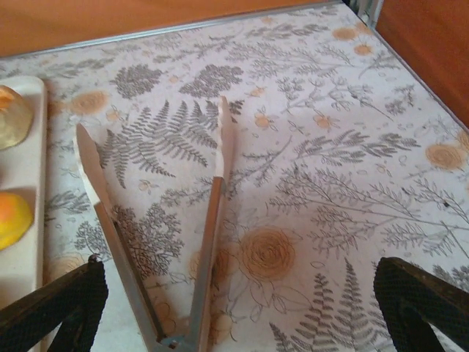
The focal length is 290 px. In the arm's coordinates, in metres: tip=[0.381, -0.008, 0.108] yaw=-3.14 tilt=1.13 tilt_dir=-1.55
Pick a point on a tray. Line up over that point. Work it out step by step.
Tray: pixel (20, 259)
Going straight down, the gripper lands at: (249, 329)
Offset right in the picture ~ -0.164 m
Offset up in the picture ~ 0.046 m
Picture right, in the arm's axes = (cos(yaw), sin(yaw)) = (cos(-3.14), sin(-3.14)) = (-1.000, -0.002)
Picture up, in the arm's axes = (-sin(yaw), cos(yaw)) = (0.002, -1.000)
Move = offset right * picture right + offset up * picture up = -0.164 * (-1.000, -0.002) + 0.046 * (0.002, -1.000) = (0.164, -0.046) m
Target = tip + move = (0.381, -0.008) + (0.164, -0.046) = (0.545, -0.054) m
Length of the move = sqrt(0.164**2 + (-0.046)**2) = 0.170 m
Lined up before the move (within 0.02 m)? 0.170 >= 0.02, so no
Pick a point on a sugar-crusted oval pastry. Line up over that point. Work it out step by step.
Sugar-crusted oval pastry: pixel (17, 114)
Going straight down, the gripper lands at: (249, 329)
Offset right in the picture ~ -0.208 m
Offset up in the picture ~ 0.174 m
Picture right, in the arm's axes = (cos(yaw), sin(yaw)) = (cos(-3.14), sin(-3.14)) = (-1.000, -0.002)
Picture up, in the arm's axes = (-sin(yaw), cos(yaw)) = (0.002, -1.000)
Move = offset right * picture right + offset up * picture up = -0.208 * (-1.000, -0.002) + 0.174 * (0.002, -1.000) = (0.208, -0.174) m
Target = tip + move = (0.381, -0.008) + (0.208, -0.174) = (0.589, -0.182) m
Length of the move = sqrt(0.208**2 + (-0.174)**2) = 0.271 m
Lined up before the move (within 0.02 m)? 0.271 >= 0.02, so no
